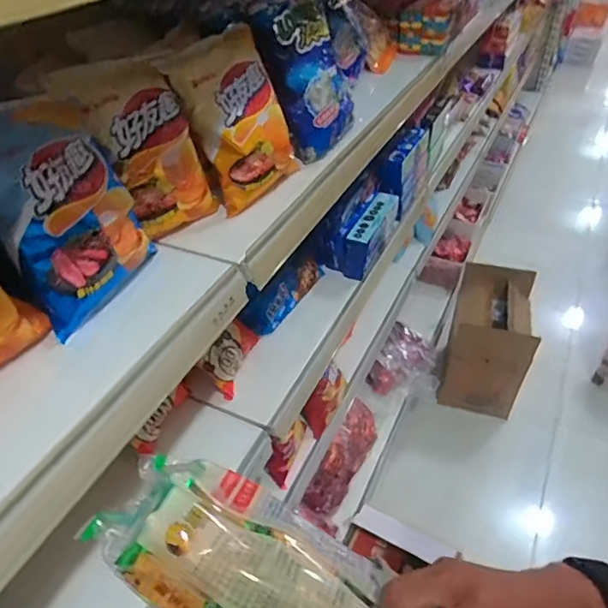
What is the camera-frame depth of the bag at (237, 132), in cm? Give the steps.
Edges: (197, 41), (268, 193)
Actual span across the line of sight ≈ 22.4 cm
Span in pixels = √((268 − 197)² + (193 − 41)²) = 168 px
Focal length ≈ 500 px
Depth = focal length × actual span ÷ span in pixels = 500 × 22.4 ÷ 168 = 66.7 cm
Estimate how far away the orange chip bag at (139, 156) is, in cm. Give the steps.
Edges: (90, 65), (200, 219)
Actual span across the line of sight ≈ 23.4 cm
Span in pixels = √((200 − 90)² + (219 − 65)²) = 189 px
Depth = focal length × actual span ÷ span in pixels = 500 × 23.4 ÷ 189 = 61.9 cm
